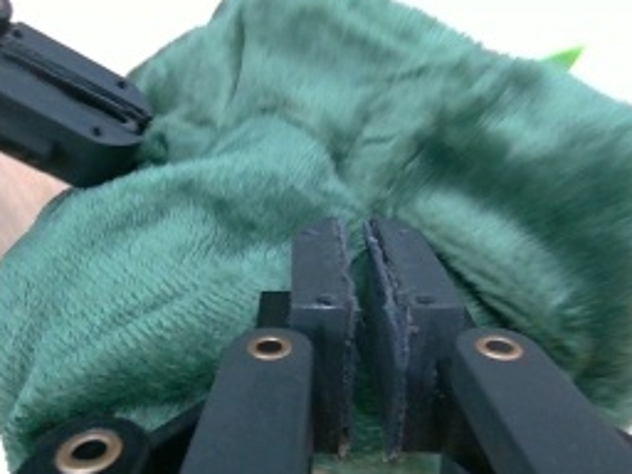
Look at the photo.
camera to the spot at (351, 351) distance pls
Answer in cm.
approximately 7.6 cm

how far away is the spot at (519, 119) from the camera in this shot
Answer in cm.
approximately 11.7 cm

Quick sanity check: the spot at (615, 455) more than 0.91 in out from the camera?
yep

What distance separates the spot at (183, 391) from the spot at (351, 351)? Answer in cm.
approximately 3.1 cm

